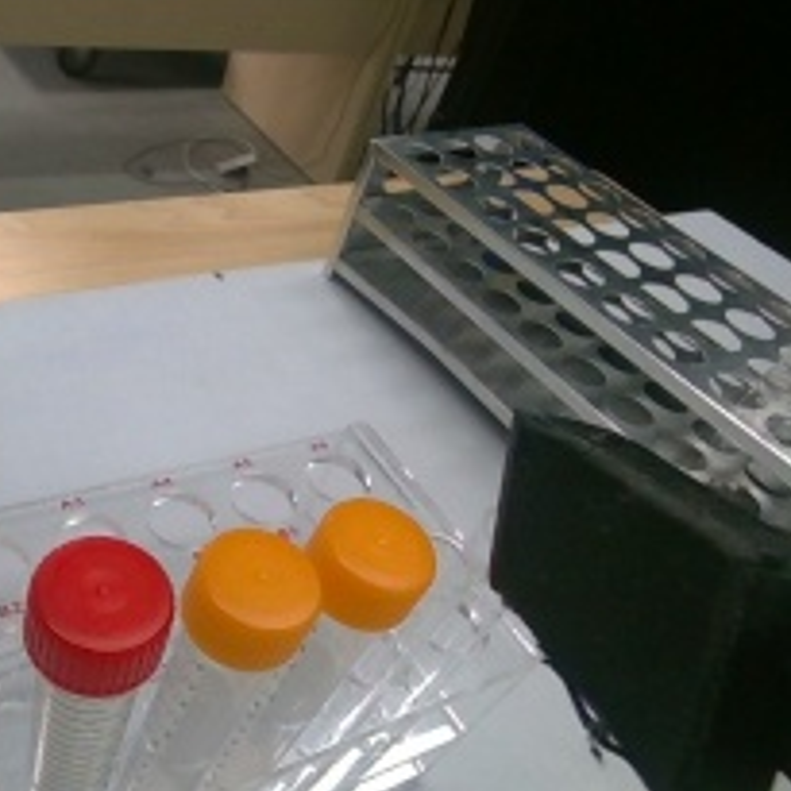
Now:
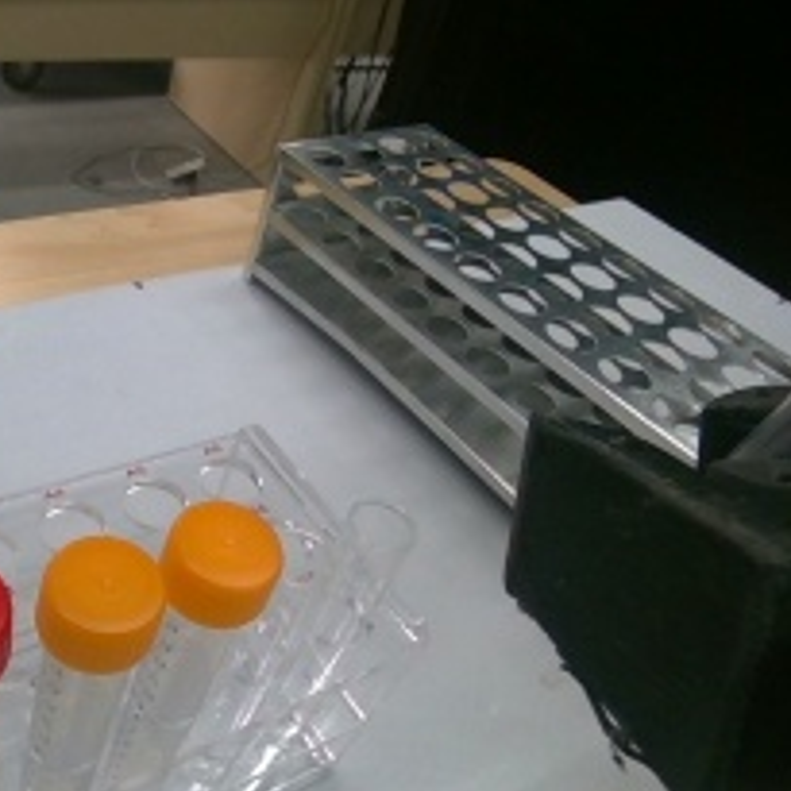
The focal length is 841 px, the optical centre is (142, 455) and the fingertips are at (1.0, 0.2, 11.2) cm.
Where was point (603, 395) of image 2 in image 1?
[712, 410]
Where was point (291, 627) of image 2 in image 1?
[405, 632]
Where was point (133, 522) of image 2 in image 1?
[241, 516]
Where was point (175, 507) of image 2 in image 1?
[283, 502]
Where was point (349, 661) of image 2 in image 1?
[460, 671]
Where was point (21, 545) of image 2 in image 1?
[130, 533]
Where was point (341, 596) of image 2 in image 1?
[455, 602]
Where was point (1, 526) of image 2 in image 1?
[109, 512]
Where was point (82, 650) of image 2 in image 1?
[233, 645]
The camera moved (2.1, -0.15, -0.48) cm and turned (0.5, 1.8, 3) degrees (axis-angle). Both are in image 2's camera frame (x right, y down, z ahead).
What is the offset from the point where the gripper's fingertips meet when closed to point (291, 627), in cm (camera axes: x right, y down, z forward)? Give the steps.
Same point in image 1: (405, 632)
Lens distortion: small
With the camera's turn undone = (405, 632) rotated by (-0.5, -1.8, -3) degrees = (386, 625)
Shift in x = 386 − 291 = 95 px
Pixels from centre = 386 − 142 = 244 px
Depth = (focal length × move right − pixels from centre × move ahead) ÷ shift = (841 × 2.1 − 244 × (-0.48)) ÷ 95 = (1766.1 − (-117.12)) ÷ 95 = 1883.22 ÷ 95 = 19.8 cm
Right of the camera = (x − centre x) × depth ÷ focal length = (291 − 142) × 19.8 ÷ 841 = 3.5 cm
Down from the camera = (y − centre y) × depth ÷ focal length = (627 − 455) × 19.8 ÷ 841 = 4.0 cm
Offset = (right, down, depth) − fingertips = (3.5, 4.0, 19.8) − (1.0, 0.2, 11.2) = (2.5, 3.8, 8.6) cm
Between the fingers? no
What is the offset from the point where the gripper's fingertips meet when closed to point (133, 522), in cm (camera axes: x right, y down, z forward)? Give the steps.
Same point in image 1: (241, 516)
Lens distortion: small
With the camera's turn undone = (241, 516) rotated by (-0.5, -1.8, -3) degrees = (218, 519)
Shift in x = 218 − 133 = 85 px
Pixels from centre = 218 − 142 = 76 px
Depth = (focal length × move right − pixels from centre × move ahead) ÷ shift = (841 × 2.1 − 76 × (-0.48)) ÷ 85 = (1766.1 − (-36.48)) ÷ 85 = 1802.58 ÷ 85 = 21.2 cm
Right of the camera = (x − centre x) × depth ÷ focal length = (133 − 142) × 21.2 ÷ 841 = -0.2 cm
Down from the camera = (y − centre y) × depth ÷ focal length = (522 − 455) × 21.2 ÷ 841 = 1.7 cm
Offset = (right, down, depth) − fingertips = (-0.2, 1.7, 21.2) − (1.0, 0.2, 11.2) = (-1.2, 1.5, 10.0) cm
Between the fingers? no
